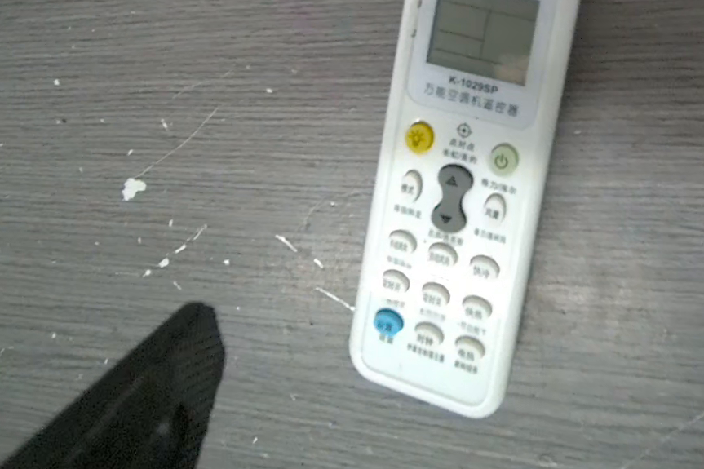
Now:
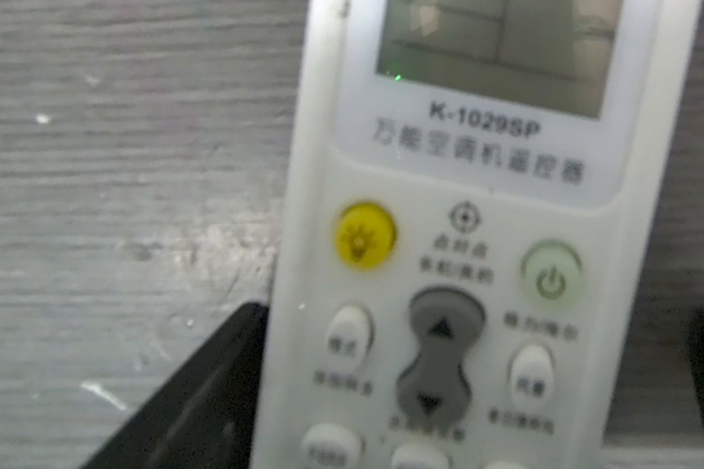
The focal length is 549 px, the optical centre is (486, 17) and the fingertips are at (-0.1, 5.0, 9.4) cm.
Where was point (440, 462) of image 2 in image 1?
[450, 253]
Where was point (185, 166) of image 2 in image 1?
[335, 117]
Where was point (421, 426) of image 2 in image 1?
[442, 233]
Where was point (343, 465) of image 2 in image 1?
[405, 253]
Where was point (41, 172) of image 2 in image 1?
[266, 118]
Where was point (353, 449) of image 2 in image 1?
[410, 244]
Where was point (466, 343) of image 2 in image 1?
[463, 191]
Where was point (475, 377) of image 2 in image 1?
[468, 209]
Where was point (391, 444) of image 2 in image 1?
[428, 243]
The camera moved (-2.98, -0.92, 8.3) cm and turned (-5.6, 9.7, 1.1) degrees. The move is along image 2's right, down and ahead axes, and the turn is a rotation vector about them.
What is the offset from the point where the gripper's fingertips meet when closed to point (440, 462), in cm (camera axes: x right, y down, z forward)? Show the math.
Same point in image 1: (450, 253)
Lens distortion: small
Corrected for the turn = (450, 253) rotated by (5.6, -9.7, -1.1) degrees = (362, 198)
Disparity in y = 198 - 462 = -264 px
Pixels from centre = 198 - 17 = 181 px
Depth = (focal length * move down - pixels from centre * move ahead) / disparity = (549 * (-0.92) - 181 * 8.3) / (-264) = (-505.08 - 1502.3) / (-264) = -2007.38 / (-264) = 7.6 cm
Right of the camera ≈ -0.6 cm
Down from the camera ≈ 5.7 cm
Offset = (right, down, depth) - fingertips = (-0.6, 5.7, 7.6) - (-0.1, 5.0, 9.4) = (-0.5, 0.7, -1.8) cm
Would the fingertips close on that exact spot? yes
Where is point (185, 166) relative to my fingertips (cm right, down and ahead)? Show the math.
Same point in image 1: (335, 117)
Lens distortion: small
Corrected for the turn = (335, 117) rotated by (5.6, -9.7, -1.1) degrees = (234, 71)
Disparity in y = 71 - 166 = -95 px
Pixels from centre = 71 - 17 = 54 px
Depth = (focal length * move down - pixels from centre * move ahead) / disparity = (549 * (-0.92) - 54 * 8.3) / (-95) = (-505.08 - 448.2) / (-95) = -953.28 / (-95) = 10.0 cm
Right of the camera ≈ -5.5 cm
Down from the camera ≈ 2.5 cm
Offset = (right, down, depth) - fingertips = (-5.5, 2.5, 10.0) - (-0.1, 5.0, 9.4) = (-5.4, -2.5, 0.6) cm
Would the fingertips close on that exact spot? no
